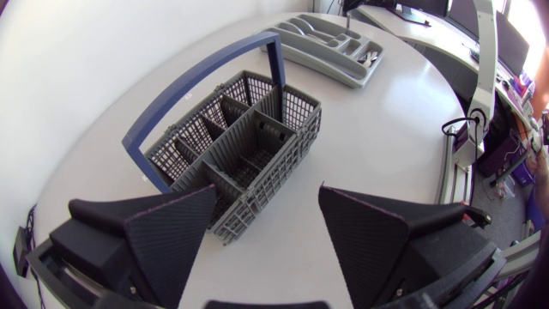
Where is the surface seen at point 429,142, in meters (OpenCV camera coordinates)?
(0.381, 0.005, 0.338)

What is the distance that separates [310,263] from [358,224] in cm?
22.7

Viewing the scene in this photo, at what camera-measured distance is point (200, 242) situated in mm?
89

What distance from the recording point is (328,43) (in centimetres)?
53.1

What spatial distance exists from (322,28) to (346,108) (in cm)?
41.2

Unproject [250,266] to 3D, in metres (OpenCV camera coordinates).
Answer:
(-0.023, 0.188, 0.245)

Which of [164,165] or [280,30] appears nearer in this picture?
[164,165]

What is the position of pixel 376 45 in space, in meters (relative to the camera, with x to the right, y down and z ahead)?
(0.373, -0.320, 0.530)

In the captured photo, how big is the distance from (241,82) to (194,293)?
0.358m

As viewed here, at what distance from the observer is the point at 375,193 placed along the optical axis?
29.3 cm

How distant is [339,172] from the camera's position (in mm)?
322

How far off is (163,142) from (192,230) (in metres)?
0.205

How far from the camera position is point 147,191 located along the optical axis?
0.324 m

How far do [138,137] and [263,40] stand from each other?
0.530 feet

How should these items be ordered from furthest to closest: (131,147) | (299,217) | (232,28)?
(232,28)
(299,217)
(131,147)

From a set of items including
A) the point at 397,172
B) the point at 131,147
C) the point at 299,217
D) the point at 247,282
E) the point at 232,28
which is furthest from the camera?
the point at 232,28

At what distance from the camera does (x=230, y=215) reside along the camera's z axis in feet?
0.654

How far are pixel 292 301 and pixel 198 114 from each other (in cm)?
31.5

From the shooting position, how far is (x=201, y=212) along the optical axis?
0.090 meters

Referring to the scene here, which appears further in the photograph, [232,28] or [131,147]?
[232,28]

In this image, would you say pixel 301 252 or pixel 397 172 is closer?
pixel 301 252

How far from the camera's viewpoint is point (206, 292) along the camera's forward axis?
0.220m

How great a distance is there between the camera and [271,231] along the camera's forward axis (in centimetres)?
27.6
